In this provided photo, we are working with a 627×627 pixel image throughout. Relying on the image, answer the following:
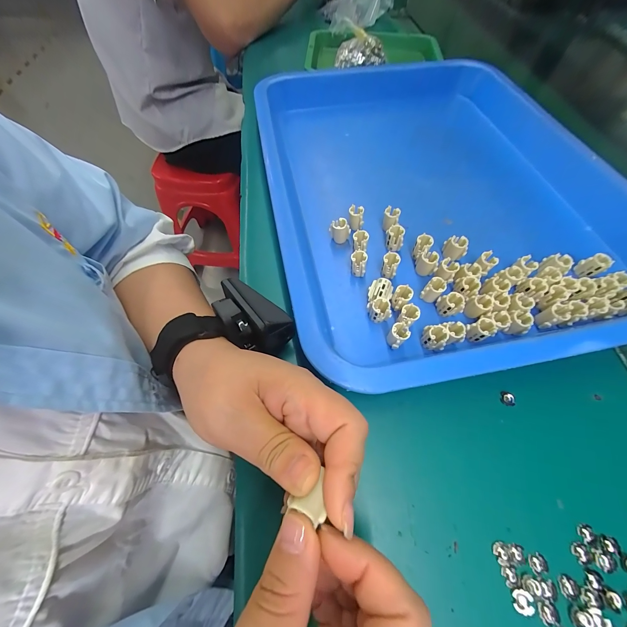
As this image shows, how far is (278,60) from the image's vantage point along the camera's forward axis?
47.8 centimetres

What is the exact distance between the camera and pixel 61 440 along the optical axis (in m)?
0.141

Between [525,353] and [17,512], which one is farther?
[525,353]

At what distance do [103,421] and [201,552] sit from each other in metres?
0.158

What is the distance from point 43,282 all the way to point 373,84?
0.446 metres

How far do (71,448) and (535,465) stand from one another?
11.16 inches

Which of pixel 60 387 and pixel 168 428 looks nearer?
pixel 60 387

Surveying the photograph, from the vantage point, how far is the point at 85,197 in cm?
21.6

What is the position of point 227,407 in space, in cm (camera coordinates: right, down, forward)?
(-4.2, 4.6, 13.2)

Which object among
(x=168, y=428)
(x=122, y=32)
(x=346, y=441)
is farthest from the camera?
(x=122, y=32)

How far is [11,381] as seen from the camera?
0.124 metres

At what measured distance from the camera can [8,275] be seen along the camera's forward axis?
13.4cm

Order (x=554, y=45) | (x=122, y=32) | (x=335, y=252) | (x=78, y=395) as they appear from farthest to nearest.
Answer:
(x=554, y=45) > (x=122, y=32) > (x=335, y=252) > (x=78, y=395)

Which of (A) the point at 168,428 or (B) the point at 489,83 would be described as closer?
(A) the point at 168,428

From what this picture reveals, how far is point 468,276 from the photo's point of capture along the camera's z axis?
225 mm

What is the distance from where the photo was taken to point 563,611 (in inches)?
5.93

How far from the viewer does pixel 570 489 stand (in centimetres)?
17.9

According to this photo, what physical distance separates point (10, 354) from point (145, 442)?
92 mm

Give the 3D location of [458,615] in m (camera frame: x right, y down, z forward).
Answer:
(0.080, 0.166, 0.151)

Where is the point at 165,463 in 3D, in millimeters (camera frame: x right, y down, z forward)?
(-112, 114, 207)

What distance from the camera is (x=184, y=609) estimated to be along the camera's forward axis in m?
0.198

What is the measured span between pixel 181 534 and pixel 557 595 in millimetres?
253

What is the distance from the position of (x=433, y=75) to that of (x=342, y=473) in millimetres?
500
